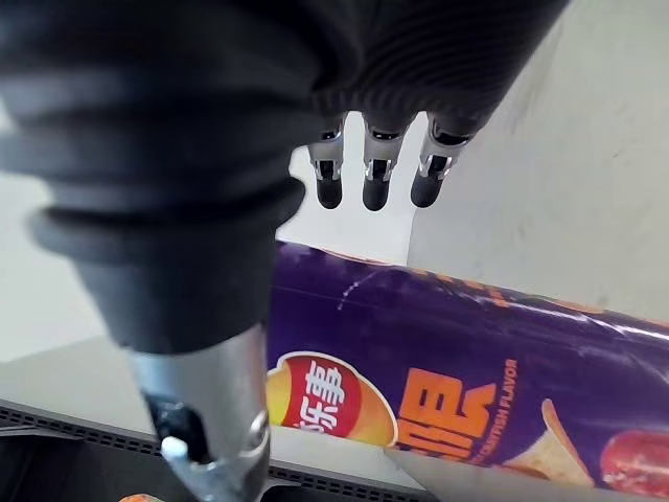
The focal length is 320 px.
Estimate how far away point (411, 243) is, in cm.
75.0
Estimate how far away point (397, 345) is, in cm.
10.6
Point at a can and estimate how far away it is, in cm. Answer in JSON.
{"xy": [470, 367], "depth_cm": 10.6}
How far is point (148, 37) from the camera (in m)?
0.037
